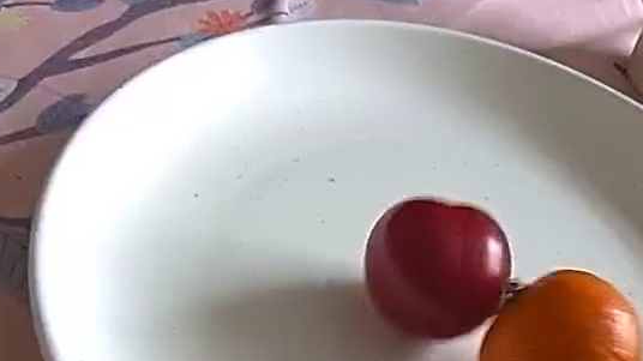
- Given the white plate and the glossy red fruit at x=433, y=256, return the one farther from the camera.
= white plate
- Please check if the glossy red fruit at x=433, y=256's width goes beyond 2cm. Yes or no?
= yes
